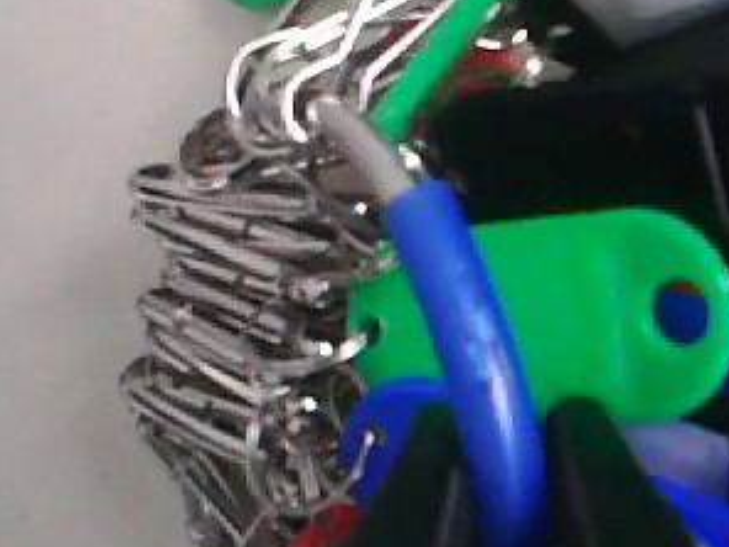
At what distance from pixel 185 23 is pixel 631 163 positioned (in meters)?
0.087

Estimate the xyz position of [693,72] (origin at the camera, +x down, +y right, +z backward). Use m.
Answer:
(-0.021, 0.034, -0.124)

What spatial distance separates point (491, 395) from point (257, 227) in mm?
58

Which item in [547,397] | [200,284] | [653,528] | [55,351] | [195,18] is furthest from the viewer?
[55,351]

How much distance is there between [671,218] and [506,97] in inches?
0.97

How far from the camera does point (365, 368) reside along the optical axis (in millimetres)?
142

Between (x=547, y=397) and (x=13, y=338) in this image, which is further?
(x=13, y=338)

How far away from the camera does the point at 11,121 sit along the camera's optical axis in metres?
0.214

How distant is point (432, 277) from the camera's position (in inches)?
4.19

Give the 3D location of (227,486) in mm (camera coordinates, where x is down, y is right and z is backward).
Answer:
(28, -18, -167)

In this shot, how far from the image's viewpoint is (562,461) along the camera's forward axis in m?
0.101

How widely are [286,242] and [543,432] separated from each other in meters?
0.051

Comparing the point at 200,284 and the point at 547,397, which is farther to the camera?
the point at 200,284

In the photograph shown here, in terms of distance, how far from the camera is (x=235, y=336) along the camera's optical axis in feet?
0.522

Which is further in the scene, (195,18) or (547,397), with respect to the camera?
(195,18)

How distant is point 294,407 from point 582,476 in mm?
58

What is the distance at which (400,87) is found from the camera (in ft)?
0.449

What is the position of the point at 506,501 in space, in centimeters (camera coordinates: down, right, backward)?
(1.8, 1.1, -9.9)

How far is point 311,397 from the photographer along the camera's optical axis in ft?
0.490

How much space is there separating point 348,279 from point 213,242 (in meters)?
0.024

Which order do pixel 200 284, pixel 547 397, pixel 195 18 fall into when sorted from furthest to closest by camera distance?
pixel 195 18 → pixel 200 284 → pixel 547 397

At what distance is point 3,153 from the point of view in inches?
8.48

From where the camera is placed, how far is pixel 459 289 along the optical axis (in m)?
0.106
